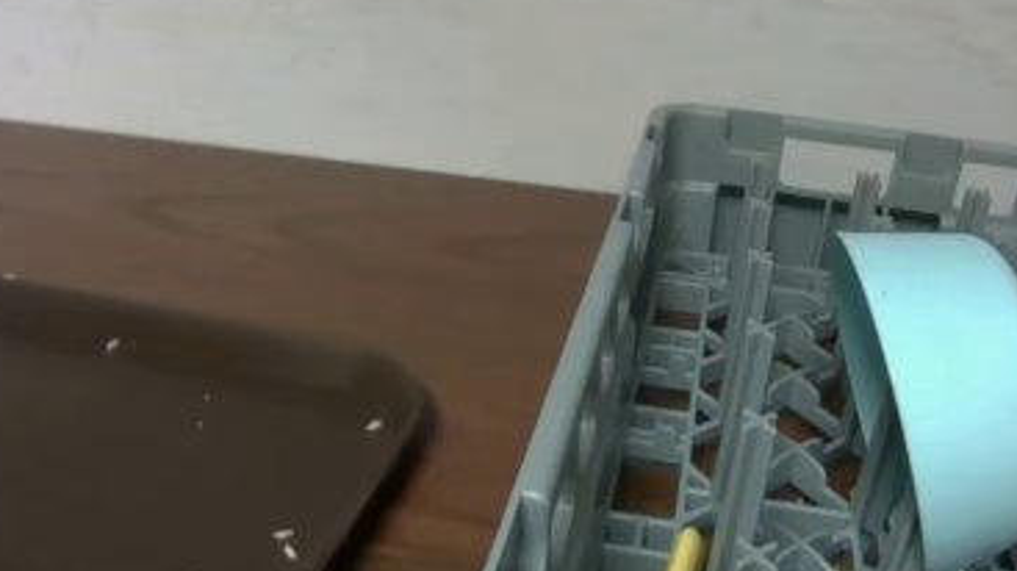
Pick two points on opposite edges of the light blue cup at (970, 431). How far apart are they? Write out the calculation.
Real size: about 9.7 cm
Opposite edges: (905, 235), (1008, 545)
Size in the image = sqrt((1008 - 905)^2 + (545 - 235)^2) = 327 px
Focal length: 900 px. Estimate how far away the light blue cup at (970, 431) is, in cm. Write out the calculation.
Depth = focal length * real size / size in the image = 900 * 9.7 / 327 = 26.7 cm
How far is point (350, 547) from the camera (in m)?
0.33
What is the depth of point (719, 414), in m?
0.39
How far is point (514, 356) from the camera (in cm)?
44.0
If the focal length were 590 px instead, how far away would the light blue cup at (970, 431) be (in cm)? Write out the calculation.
Depth = focal length * real size / size in the image = 590 * 9.7 / 327 = 17.5 cm
